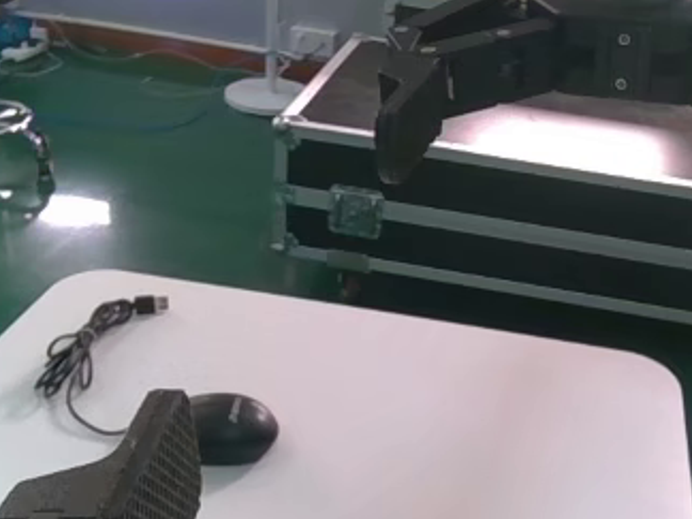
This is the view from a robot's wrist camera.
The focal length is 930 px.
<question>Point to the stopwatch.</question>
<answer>Not in this picture</answer>
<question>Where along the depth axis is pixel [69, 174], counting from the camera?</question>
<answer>8.6 ft</answer>
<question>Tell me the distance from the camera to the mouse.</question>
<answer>2.0 ft</answer>
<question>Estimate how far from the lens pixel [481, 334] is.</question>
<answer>2.5 ft</answer>
